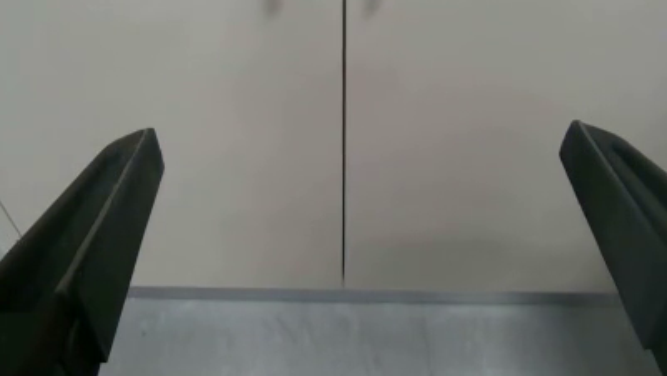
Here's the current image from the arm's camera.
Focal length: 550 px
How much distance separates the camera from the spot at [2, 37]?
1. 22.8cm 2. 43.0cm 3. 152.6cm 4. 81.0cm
2
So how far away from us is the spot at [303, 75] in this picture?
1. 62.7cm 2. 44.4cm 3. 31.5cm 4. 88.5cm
2
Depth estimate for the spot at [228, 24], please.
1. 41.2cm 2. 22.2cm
1
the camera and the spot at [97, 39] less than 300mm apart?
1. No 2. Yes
1
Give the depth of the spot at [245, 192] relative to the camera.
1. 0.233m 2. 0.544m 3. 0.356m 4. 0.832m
2
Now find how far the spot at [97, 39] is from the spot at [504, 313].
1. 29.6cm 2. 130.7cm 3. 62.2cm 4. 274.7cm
3
